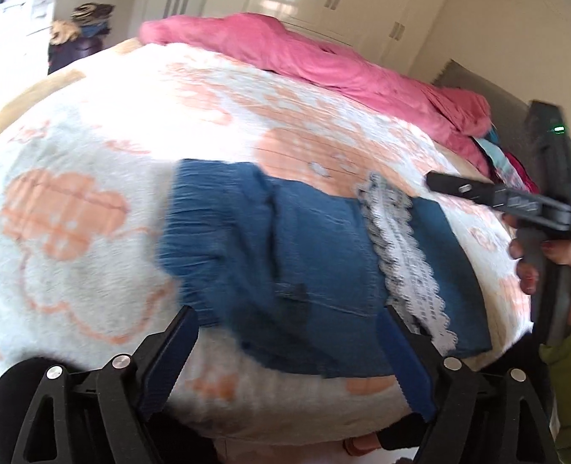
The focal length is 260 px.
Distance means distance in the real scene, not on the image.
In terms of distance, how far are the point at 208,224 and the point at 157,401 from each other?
0.317 feet

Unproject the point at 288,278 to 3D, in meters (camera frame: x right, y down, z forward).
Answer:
(0.002, 0.027, 0.147)

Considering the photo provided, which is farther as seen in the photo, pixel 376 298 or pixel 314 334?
pixel 376 298

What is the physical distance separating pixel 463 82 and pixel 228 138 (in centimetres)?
227.3

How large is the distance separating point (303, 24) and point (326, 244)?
2.800 metres

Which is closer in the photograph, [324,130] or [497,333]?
[497,333]

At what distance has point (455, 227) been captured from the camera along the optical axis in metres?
0.380

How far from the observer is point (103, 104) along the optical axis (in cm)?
27.7

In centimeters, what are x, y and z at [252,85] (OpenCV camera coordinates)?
(-7.5, -33.7, 52.6)

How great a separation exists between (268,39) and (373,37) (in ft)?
7.571

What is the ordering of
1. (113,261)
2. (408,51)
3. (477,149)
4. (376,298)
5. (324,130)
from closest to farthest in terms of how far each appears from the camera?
(113,261)
(376,298)
(324,130)
(477,149)
(408,51)

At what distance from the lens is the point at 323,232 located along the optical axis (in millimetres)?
226

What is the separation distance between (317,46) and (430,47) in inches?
76.64

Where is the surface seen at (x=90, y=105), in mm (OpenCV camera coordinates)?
(-285, -190, 267)

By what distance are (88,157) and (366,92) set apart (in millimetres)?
908

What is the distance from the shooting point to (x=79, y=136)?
0.221 m

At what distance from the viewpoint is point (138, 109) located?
0.297 m

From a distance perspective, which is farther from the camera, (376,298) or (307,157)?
(307,157)

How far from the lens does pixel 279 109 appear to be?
0.459 metres

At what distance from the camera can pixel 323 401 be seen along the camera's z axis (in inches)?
6.24

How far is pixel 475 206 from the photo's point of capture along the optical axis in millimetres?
507

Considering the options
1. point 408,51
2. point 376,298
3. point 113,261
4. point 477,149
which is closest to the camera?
point 113,261

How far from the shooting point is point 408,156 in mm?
542
